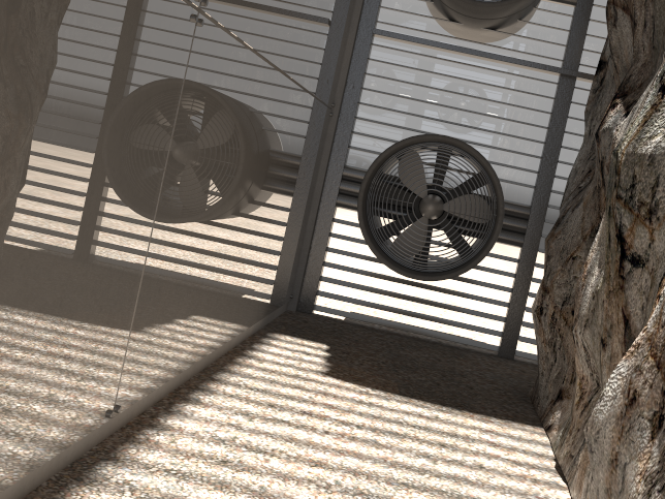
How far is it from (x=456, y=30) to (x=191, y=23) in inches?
262

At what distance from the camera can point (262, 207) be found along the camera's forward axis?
27.3ft

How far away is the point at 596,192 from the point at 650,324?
330 cm

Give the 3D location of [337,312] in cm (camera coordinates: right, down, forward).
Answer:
(6, 78, 1146)

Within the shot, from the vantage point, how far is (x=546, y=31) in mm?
11075

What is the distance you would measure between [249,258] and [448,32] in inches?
182

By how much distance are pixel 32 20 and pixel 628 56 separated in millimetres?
6120

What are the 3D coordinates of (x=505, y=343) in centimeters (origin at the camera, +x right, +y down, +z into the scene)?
(213, 116, 1123)

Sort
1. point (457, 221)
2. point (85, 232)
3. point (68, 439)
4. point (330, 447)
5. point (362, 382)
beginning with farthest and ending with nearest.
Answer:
point (457, 221), point (362, 382), point (330, 447), point (68, 439), point (85, 232)

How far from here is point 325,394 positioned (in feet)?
24.9

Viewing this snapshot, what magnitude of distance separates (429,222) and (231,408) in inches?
193

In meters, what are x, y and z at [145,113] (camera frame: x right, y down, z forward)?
(-0.96, -0.70, 4.76)

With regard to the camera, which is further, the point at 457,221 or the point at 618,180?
the point at 457,221

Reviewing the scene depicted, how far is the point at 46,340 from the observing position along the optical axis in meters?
4.22

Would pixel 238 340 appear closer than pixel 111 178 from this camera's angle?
No

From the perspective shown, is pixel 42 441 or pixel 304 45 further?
pixel 304 45

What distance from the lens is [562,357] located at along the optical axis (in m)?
8.09

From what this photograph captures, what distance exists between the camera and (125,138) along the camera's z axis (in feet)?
15.0

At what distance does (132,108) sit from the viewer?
15.0ft

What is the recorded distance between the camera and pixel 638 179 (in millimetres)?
5433

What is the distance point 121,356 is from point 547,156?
279 inches

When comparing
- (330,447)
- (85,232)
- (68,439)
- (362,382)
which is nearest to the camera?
(85,232)

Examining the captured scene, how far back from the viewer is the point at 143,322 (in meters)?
5.58
